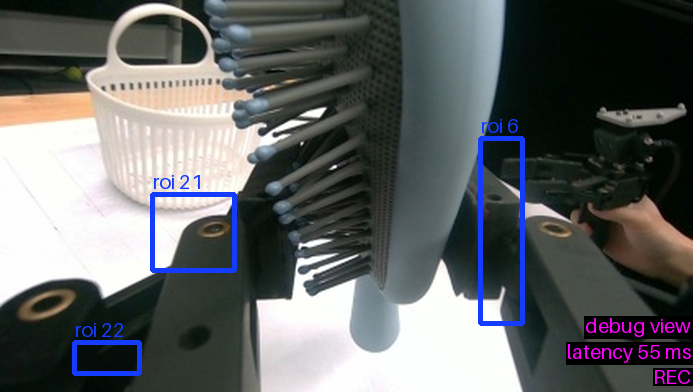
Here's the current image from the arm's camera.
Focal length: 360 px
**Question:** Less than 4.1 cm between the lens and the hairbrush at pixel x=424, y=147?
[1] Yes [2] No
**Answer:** [2] No

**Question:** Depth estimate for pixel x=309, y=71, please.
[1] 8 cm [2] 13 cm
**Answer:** [1] 8 cm

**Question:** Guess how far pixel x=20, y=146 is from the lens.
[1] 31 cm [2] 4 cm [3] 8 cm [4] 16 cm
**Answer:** [1] 31 cm

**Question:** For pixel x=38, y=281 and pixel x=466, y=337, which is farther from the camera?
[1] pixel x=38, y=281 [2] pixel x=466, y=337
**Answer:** [2] pixel x=466, y=337

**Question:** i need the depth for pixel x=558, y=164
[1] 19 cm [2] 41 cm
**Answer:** [2] 41 cm

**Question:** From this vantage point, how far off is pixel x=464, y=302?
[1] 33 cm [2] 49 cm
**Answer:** [1] 33 cm

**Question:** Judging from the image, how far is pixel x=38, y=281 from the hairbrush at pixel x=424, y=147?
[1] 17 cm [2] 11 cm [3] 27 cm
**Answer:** [3] 27 cm

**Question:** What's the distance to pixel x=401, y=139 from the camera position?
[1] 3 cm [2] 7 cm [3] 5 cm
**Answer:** [2] 7 cm

